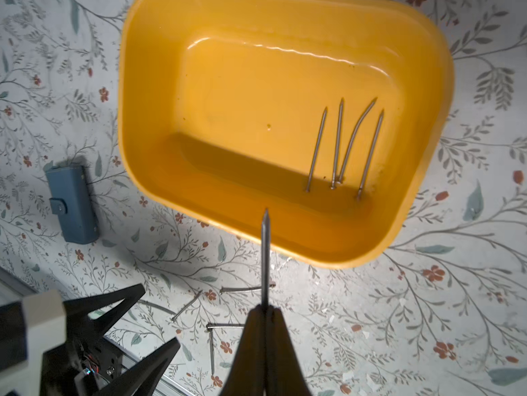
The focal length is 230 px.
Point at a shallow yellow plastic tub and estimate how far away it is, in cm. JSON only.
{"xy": [235, 64], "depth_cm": 22.3}
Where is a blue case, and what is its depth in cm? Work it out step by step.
Pixel: (67, 182)
Opposite edges: (61, 167), (81, 243)
Apparent size = sqrt((81 - 61)**2 + (243 - 167)**2) = 79 px
Physical size ~ 10.5 cm
Distance = focal length * physical size / apparent size = 230 * 10.5 / 79 = 30.6 cm
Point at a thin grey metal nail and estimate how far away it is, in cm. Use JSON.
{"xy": [326, 107], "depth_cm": 20.5}
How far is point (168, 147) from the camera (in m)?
0.25
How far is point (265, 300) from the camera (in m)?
0.09
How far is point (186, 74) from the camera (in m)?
0.24
